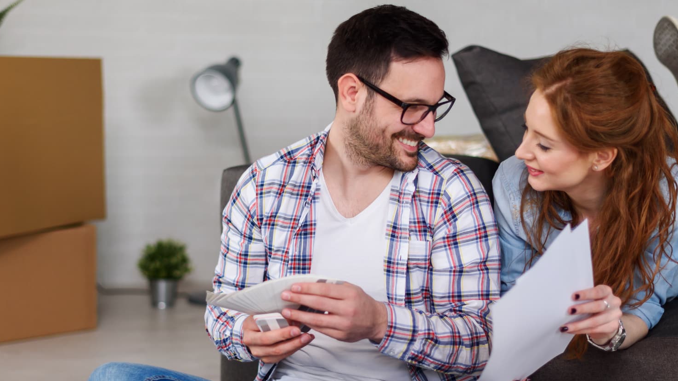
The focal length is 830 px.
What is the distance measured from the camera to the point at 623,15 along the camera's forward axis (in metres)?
4.04

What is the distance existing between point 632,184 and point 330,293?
58cm

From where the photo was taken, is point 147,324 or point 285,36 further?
point 285,36

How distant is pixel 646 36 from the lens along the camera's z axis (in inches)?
160

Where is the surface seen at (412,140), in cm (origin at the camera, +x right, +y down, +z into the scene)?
(13, -9, 144)

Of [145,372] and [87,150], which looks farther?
[87,150]

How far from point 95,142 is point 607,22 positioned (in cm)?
248

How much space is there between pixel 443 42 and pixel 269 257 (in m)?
0.48

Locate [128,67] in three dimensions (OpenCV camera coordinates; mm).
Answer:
(-893, -522, 3487)

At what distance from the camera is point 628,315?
54.7 inches

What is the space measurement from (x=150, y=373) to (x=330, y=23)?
2.65m

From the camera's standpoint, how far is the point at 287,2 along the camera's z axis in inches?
143

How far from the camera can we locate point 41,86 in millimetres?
2716

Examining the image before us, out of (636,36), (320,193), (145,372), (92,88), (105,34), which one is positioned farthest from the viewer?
(636,36)

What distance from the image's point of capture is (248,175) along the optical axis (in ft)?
4.91

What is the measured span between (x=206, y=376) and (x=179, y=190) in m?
1.32

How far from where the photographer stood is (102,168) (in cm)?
297

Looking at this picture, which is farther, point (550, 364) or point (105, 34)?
point (105, 34)

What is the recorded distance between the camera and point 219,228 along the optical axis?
11.9 ft

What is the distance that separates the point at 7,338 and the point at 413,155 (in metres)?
1.90

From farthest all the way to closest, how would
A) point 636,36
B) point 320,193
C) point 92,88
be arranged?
point 636,36 → point 92,88 → point 320,193

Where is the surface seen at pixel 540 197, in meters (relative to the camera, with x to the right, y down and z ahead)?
(0.35, 0.01, 1.48)

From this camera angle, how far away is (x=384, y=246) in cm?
141
